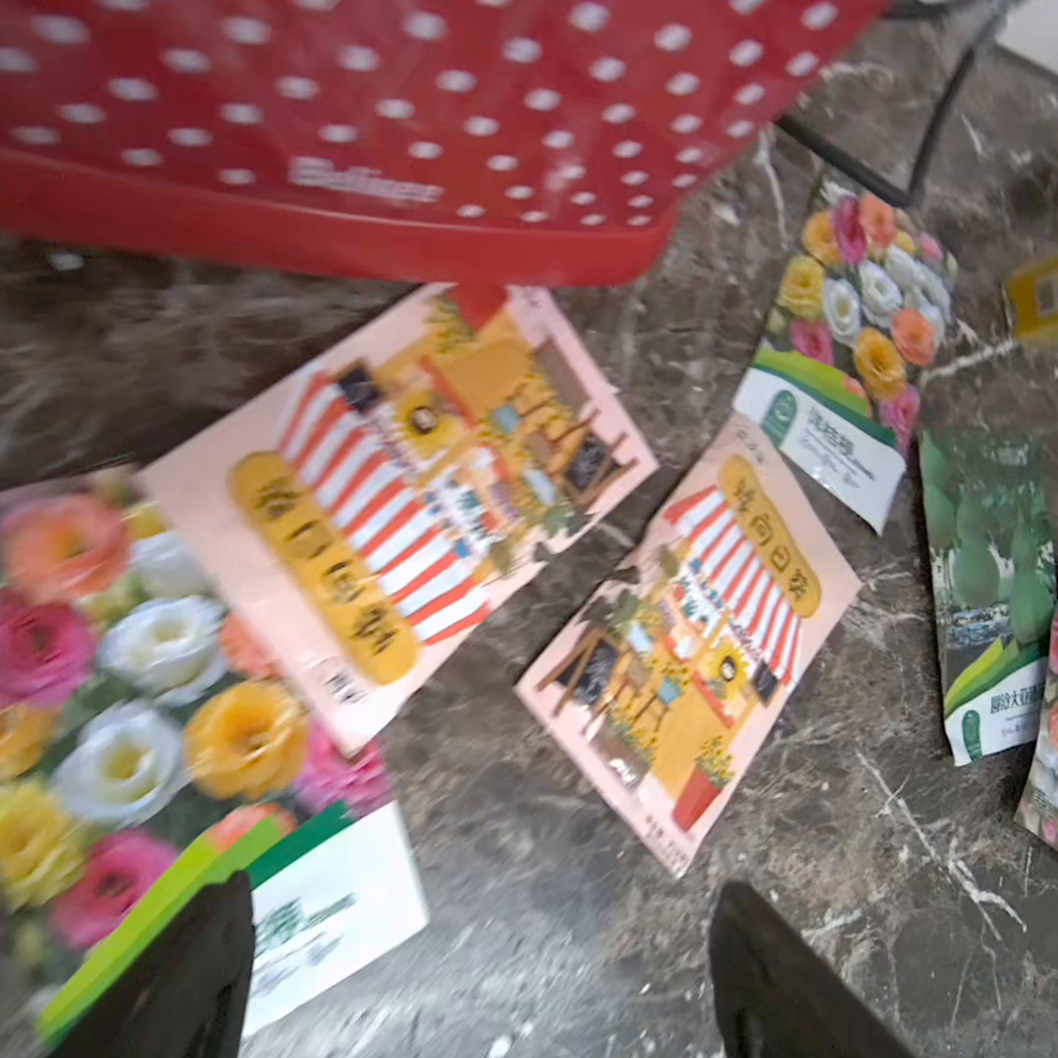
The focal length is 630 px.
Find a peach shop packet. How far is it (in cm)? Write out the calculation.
Position in the image: (371, 505)
Endpoints: (243, 615), (596, 364)
Apparent span = √((596 - 243)² + (615 - 364)²) = 433 px
True span ≈ 17.2 cm
Depth = focal length × true span / apparent span = 630 × 17.2 / 433 = 25.0 cm
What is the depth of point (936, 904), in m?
0.34
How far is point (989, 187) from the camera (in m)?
0.41
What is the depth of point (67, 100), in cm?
14.8
